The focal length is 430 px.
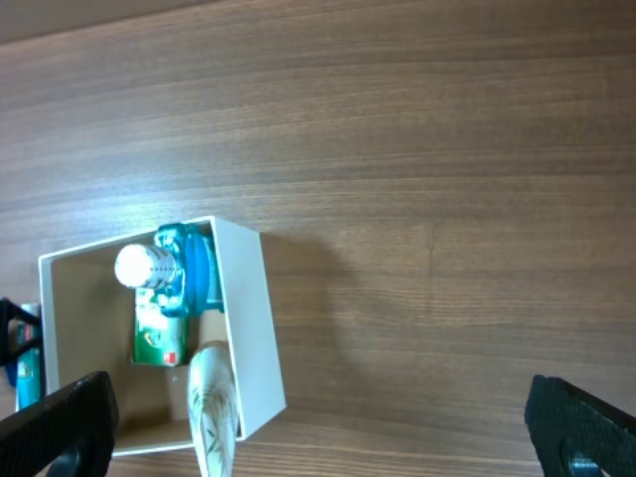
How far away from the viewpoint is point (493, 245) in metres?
0.41

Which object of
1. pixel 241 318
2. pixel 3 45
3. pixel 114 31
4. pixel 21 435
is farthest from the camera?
pixel 3 45

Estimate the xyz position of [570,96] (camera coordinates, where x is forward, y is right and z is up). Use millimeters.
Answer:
(407, 246, 139)

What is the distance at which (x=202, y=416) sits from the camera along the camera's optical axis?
0.980 ft

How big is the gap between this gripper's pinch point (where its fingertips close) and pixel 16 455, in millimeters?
57

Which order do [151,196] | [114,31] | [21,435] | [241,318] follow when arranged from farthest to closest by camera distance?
[114,31] > [151,196] > [241,318] > [21,435]

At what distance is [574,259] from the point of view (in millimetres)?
387

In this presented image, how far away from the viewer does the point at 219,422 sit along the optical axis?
0.31 metres

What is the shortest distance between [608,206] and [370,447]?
32.0cm

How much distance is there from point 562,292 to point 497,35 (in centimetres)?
26.6

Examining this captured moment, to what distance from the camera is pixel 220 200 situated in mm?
487

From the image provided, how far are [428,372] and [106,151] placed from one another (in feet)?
1.49

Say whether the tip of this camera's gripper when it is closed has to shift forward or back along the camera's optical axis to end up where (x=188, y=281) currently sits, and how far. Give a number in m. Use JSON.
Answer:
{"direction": "forward", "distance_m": 0.247}

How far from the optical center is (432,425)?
0.40 metres

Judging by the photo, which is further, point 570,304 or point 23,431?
point 570,304

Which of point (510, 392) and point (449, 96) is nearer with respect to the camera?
point (510, 392)

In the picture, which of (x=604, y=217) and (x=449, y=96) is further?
(x=449, y=96)

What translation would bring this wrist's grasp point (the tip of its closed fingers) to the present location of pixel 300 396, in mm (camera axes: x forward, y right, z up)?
(341, -21, -126)

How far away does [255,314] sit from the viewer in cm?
40.7

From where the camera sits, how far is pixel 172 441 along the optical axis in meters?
0.40

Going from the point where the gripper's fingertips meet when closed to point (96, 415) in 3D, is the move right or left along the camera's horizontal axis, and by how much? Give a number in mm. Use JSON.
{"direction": "left", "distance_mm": 47}

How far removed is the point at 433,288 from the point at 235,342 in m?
0.19

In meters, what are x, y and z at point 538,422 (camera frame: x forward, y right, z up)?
(0.090, 0.047, -0.039)

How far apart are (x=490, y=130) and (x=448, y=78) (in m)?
0.07

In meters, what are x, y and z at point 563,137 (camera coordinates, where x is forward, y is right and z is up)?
(0.404, 0.237, 0.098)

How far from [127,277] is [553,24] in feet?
1.50

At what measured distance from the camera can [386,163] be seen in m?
0.45
